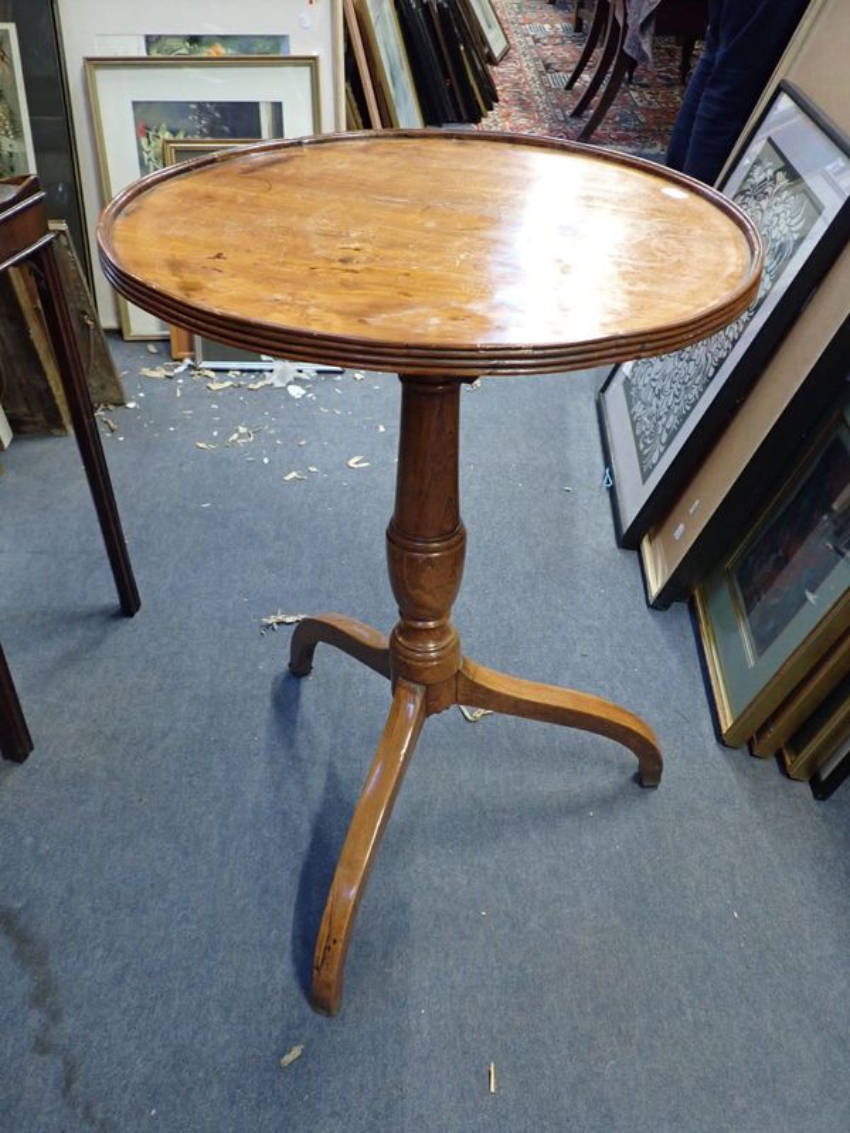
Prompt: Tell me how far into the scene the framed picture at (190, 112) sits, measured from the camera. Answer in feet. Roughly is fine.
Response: roughly 6 feet

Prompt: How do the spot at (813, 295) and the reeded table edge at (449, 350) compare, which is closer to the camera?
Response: the reeded table edge at (449, 350)

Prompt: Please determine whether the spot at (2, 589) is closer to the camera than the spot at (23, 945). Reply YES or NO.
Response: NO

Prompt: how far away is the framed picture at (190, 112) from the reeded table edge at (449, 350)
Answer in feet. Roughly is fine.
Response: roughly 4 feet

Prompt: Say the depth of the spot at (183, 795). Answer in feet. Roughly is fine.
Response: roughly 4 feet

